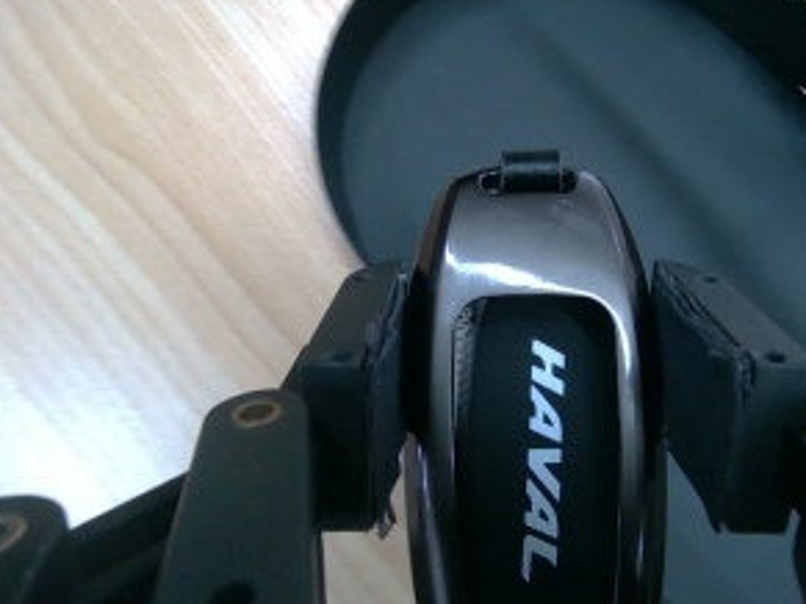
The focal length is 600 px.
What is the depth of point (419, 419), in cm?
8.5
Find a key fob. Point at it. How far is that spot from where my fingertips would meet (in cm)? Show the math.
Where the fingertips would meet: pixel (525, 309), depth ≈ 11.2 cm
Key fob: pixel (533, 450), depth ≈ 8.1 cm
Forward = object depth - fingertip depth = 8.1 - 11.2 = -3.1 cm
Right of the fingertips ≈ -0.1 cm
Down from the fingertips ≈ 1.7 cm
Total distance = √(forward² + right² + down²) = √((-3.1)² + (-0.1)² + 1.7²) = 3.5 cm
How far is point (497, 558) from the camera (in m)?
0.081
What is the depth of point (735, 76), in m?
0.208
